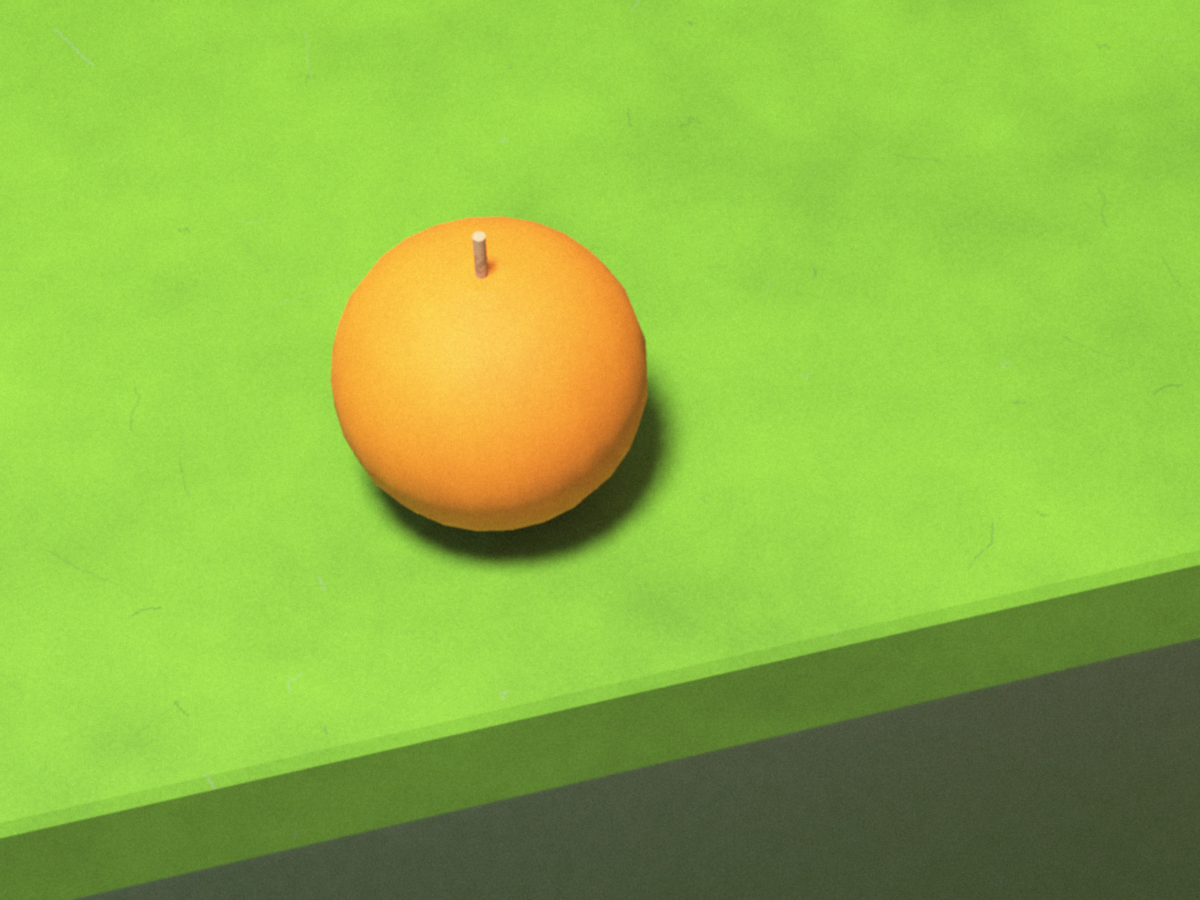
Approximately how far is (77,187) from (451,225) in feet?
0.393

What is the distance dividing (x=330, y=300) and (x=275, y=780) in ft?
0.385

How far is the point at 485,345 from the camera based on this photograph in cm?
52.4

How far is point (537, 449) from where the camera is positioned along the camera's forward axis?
528 mm

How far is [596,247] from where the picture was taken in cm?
61.2

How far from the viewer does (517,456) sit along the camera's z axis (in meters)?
0.528

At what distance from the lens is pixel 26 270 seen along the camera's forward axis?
612 millimetres

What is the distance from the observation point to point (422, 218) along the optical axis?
619 mm

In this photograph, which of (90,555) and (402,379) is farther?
(90,555)

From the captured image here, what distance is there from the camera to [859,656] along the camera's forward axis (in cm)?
55.1

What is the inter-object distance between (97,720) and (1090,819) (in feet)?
2.567

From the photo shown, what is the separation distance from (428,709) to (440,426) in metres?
0.055

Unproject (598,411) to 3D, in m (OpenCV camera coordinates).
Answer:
(0.000, -0.007, 0.532)

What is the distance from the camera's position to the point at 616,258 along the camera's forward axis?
61.0 cm

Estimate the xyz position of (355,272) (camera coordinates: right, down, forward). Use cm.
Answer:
(-5.2, -3.8, 60.9)

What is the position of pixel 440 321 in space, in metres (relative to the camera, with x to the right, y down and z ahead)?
(-0.029, -0.024, 0.526)

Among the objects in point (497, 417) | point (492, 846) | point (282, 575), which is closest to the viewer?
point (497, 417)

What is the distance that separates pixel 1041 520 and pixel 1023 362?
0.041m

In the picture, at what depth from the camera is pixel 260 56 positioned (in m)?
0.652

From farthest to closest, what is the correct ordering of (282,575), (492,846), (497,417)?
(492,846) > (282,575) > (497,417)

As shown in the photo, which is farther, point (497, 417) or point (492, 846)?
point (492, 846)

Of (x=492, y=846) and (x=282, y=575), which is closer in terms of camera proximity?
(x=282, y=575)
